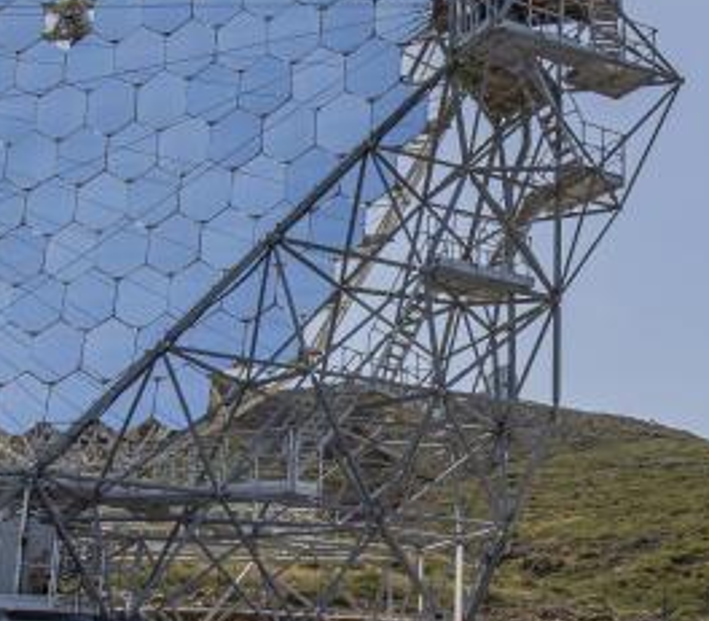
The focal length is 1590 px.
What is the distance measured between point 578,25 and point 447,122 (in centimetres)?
288

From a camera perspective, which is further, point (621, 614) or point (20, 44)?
point (621, 614)

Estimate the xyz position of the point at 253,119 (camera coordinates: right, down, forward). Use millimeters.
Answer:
(-1580, -2994, 24763)

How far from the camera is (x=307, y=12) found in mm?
24873

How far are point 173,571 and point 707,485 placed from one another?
1323 inches

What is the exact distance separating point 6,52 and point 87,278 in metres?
4.36

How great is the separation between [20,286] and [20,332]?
734 mm

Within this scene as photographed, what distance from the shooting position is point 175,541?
2624cm

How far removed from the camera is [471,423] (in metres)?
28.5

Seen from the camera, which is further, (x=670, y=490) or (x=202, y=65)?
(x=670, y=490)

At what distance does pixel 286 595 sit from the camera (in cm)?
2899

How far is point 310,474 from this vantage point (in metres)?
28.5

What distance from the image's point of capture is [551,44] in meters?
25.6

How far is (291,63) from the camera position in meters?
24.8

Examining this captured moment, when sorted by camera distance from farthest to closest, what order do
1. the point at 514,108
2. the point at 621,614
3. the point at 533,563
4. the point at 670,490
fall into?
the point at 670,490
the point at 533,563
the point at 621,614
the point at 514,108

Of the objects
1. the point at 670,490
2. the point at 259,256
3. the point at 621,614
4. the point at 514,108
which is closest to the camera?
the point at 259,256

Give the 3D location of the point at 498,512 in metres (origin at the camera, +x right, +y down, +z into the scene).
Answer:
(2.50, 3.49, 28.03)

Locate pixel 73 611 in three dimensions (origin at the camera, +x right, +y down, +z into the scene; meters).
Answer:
(-4.39, 4.68, 25.08)

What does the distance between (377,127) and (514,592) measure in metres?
29.6

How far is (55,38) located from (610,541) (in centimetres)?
3759

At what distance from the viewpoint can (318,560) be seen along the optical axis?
30717 millimetres

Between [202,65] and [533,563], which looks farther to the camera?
[533,563]

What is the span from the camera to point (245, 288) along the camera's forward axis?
963 inches
